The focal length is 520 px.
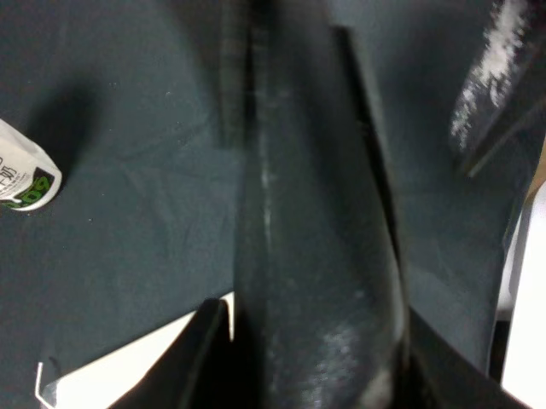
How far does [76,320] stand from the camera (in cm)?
40.1

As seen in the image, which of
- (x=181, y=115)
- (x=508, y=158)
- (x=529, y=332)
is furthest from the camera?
(x=181, y=115)

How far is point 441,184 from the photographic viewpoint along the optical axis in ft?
1.270

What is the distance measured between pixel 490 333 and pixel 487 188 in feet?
0.338

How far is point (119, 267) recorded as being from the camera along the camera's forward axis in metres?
0.408

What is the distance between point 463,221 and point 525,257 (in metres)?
0.048

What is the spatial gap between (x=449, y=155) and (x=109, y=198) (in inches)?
10.57

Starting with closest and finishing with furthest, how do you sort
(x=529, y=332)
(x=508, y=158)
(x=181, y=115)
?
(x=529, y=332) → (x=508, y=158) → (x=181, y=115)

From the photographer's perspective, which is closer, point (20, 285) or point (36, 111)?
point (20, 285)

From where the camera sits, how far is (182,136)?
430 mm

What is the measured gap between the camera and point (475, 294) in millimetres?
364

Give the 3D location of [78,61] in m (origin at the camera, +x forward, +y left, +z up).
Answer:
(0.459, 0.169, 0.123)

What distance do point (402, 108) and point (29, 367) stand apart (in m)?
0.348

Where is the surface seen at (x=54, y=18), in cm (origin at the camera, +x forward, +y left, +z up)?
(47.4, 19.7, 16.6)

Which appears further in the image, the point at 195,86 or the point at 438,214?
the point at 195,86

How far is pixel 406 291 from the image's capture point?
0.363 metres

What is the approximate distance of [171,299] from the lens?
1.301 ft

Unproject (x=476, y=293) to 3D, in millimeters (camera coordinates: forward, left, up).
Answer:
(364, -142, -64)

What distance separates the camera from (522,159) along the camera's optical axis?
384 mm

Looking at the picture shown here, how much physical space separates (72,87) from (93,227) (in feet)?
0.422

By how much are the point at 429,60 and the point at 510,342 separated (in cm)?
22.0

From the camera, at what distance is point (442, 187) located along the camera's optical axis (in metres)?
0.386

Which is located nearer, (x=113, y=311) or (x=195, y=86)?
(x=113, y=311)
